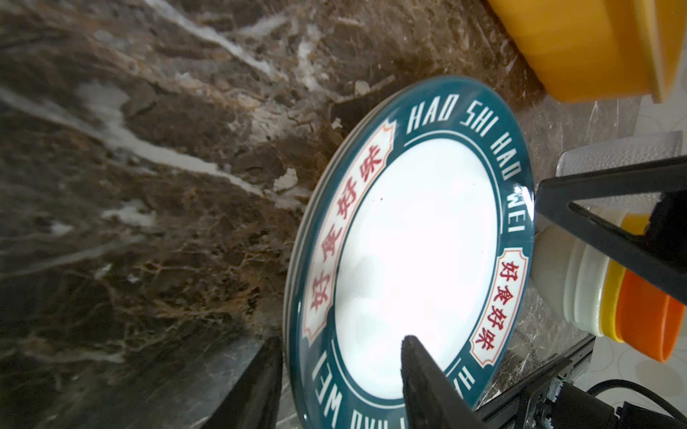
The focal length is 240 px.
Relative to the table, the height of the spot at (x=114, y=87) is 0.0 cm.
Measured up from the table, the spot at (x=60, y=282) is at 0.0 cm.
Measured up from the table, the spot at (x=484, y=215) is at 1.6 cm.
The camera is 10.3 cm above the table.
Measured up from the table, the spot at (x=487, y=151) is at 2.1 cm.
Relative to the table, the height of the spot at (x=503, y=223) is 1.9 cm.
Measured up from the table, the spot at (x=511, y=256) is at 2.2 cm.
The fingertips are 3.1 cm off the table.
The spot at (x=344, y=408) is 2.2 cm above the table.
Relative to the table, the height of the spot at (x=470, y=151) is 1.9 cm.
